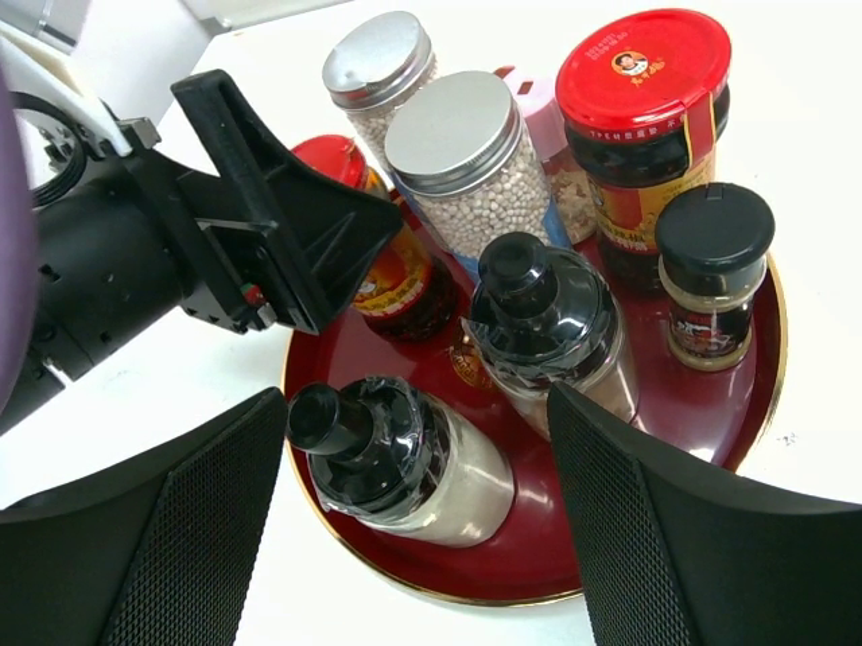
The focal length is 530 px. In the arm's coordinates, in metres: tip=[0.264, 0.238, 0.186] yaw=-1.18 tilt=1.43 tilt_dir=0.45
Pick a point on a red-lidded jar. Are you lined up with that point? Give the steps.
Red-lidded jar: pixel (641, 88)
Going straight down, the gripper lands at: (560, 512)
Offset right in the picture ≈ 0.084 m
Offset up in the picture ≈ 0.122 m
Picture right, in the arm's axes = (cos(yaw), sin(yaw)) = (cos(-1.18), sin(-1.18)) = (0.381, -0.925)
Picture up, in the arm's axes = (-sin(yaw), cos(yaw)) = (0.925, 0.381)
Move = offset right · picture right + offset up · picture up = 0.084 · (0.381, -0.925) + 0.122 · (0.925, 0.381) = (0.145, -0.031) m
Target = tip + move = (0.264, 0.238) + (0.145, -0.031) = (0.409, 0.207) m
Length of the move = √(0.145² + (-0.031)²) = 0.148 m
Lined up (within 0.02 m)? 0.148 ≥ 0.02, so no
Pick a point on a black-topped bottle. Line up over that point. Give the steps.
Black-topped bottle: pixel (399, 463)
Going straight down, the gripper lands at: (560, 512)
Offset right in the picture ≈ -0.034 m
Offset up in the picture ≈ 0.000 m
Picture right, in the arm's axes = (cos(yaw), sin(yaw)) = (cos(-1.18), sin(-1.18)) = (0.381, -0.925)
Picture up, in the arm's axes = (-sin(yaw), cos(yaw)) = (0.925, 0.381)
Move = offset right · picture right + offset up · picture up = -0.034 · (0.381, -0.925) + 0.000 · (0.925, 0.381) = (-0.013, 0.031) m
Target = tip + move = (0.264, 0.238) + (-0.013, 0.031) = (0.251, 0.269) m
Length of the move = √((-0.013)² + 0.031²) = 0.034 m
Lined up already (within 0.02 m)? 0.034 ≥ 0.02, so no
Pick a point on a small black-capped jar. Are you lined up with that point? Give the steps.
Small black-capped jar: pixel (717, 228)
Going straight down, the gripper lands at: (560, 512)
Offset right in the picture ≈ 0.097 m
Offset up in the picture ≈ 0.072 m
Picture right, in the arm's axes = (cos(yaw), sin(yaw)) = (cos(-1.18), sin(-1.18)) = (0.381, -0.925)
Picture up, in the arm's axes = (-sin(yaw), cos(yaw)) = (0.925, 0.381)
Move = offset right · picture right + offset up · picture up = 0.097 · (0.381, -0.925) + 0.072 · (0.925, 0.381) = (0.104, -0.062) m
Target = tip + move = (0.264, 0.238) + (0.104, -0.062) = (0.368, 0.176) m
Length of the move = √(0.104² + (-0.062)²) = 0.121 m
Lined up (within 0.02 m)? 0.121 ≥ 0.02, so no
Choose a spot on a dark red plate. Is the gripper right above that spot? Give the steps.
Dark red plate: pixel (717, 413)
Going straight down, the gripper lands at: (560, 512)
Offset right in the picture ≈ 0.086 m
Offset up in the picture ≈ 0.039 m
Picture right, in the arm's axes = (cos(yaw), sin(yaw)) = (cos(-1.18), sin(-1.18)) = (0.381, -0.925)
Picture up, in the arm's axes = (-sin(yaw), cos(yaw)) = (0.925, 0.381)
Move = offset right · picture right + offset up · picture up = 0.086 · (0.381, -0.925) + 0.039 · (0.925, 0.381) = (0.069, -0.065) m
Target = tip + move = (0.264, 0.238) + (0.069, -0.065) = (0.333, 0.173) m
Length of the move = √(0.069² + (-0.065)²) = 0.095 m
Lined up (within 0.02 m)? 0.095 ≥ 0.02, so no
